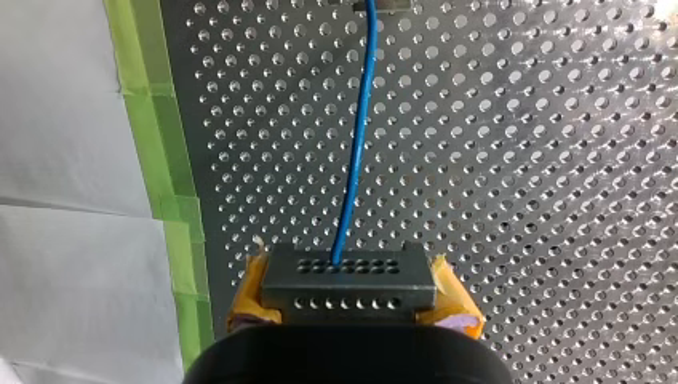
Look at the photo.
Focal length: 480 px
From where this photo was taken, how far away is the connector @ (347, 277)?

12.3cm

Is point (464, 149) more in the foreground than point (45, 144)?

Yes

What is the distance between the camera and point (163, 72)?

40.6cm

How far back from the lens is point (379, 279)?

12.3cm

